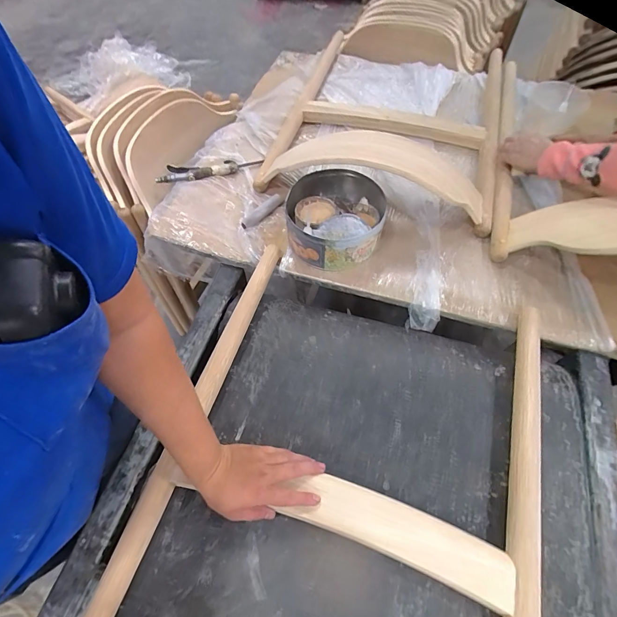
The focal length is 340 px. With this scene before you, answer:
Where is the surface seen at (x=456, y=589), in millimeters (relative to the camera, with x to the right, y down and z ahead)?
(179, 342, 414)

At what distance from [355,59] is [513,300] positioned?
94.2 centimetres

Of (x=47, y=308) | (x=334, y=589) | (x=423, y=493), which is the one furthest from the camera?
(x=423, y=493)

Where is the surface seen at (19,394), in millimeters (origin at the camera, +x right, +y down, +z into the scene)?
(-152, 45, 180)

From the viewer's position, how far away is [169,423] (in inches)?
15.13

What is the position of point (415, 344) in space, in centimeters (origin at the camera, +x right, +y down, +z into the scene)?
(19.2, 6.5, 62.2)

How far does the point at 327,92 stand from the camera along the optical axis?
1.06m

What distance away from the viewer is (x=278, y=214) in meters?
0.77

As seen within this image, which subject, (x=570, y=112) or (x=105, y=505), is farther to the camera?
(x=570, y=112)

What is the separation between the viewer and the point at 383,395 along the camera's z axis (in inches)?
22.24

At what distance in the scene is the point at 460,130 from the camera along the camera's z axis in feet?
2.70

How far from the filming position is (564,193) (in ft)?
2.39

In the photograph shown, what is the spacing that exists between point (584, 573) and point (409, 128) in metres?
0.90

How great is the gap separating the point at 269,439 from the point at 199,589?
0.20 metres

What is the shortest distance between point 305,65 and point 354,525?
1266 millimetres

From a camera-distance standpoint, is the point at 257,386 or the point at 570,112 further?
the point at 570,112

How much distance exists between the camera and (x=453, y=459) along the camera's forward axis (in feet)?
1.68

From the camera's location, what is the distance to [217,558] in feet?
1.49

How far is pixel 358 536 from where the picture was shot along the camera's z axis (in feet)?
1.43

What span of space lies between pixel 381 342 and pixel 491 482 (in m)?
0.26

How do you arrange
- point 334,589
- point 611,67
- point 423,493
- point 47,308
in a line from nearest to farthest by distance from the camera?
point 47,308
point 334,589
point 423,493
point 611,67

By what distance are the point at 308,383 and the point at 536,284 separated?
46.7cm
